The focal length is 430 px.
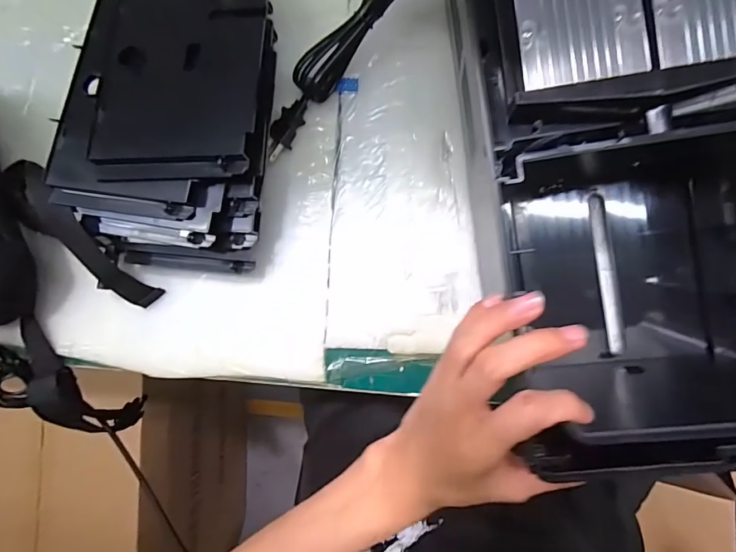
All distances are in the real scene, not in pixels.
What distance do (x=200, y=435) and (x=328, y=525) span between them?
72.9cm

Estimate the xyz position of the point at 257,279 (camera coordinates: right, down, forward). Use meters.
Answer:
(-0.097, 0.001, 0.381)

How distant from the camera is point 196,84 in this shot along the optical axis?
0.315 meters

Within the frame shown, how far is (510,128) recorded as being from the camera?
0.843ft

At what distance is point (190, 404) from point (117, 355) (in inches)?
20.32

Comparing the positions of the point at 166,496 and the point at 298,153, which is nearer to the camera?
the point at 298,153

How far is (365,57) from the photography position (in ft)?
1.176

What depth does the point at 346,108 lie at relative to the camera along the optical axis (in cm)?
36.2

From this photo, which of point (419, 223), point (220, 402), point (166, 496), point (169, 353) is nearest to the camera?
point (419, 223)

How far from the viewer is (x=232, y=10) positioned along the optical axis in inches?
12.67

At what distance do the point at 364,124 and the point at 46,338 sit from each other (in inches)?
13.95

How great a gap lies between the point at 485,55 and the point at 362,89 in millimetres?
131

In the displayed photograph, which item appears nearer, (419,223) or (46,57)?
(419,223)

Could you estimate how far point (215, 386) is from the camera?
978 millimetres

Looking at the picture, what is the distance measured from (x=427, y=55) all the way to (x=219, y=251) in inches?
9.41

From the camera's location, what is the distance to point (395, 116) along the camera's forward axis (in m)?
0.360

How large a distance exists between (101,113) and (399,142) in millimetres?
231

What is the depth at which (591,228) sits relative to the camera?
13.17 inches

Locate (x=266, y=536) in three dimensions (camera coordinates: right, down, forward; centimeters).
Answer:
(-6.9, 17.8, 31.2)

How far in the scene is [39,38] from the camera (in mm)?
413

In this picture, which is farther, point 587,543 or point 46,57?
point 46,57

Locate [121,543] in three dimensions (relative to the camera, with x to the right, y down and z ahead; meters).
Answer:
(-0.513, 0.555, 0.957)

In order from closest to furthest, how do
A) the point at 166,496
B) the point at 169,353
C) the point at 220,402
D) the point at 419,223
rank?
the point at 419,223, the point at 169,353, the point at 166,496, the point at 220,402
